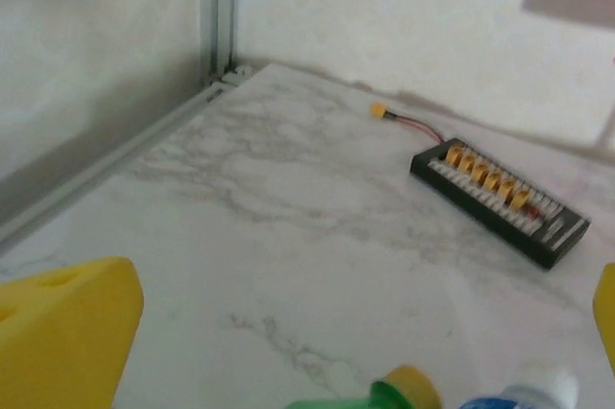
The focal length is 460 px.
Looking at this photo's reflection in a mirror, which side of the picture is the white cap seen at x=552, y=382 on, left or right?
Answer: left
Where should a highlight box go to cover the white cap seen at x=552, y=382, left or right?
Answer: right
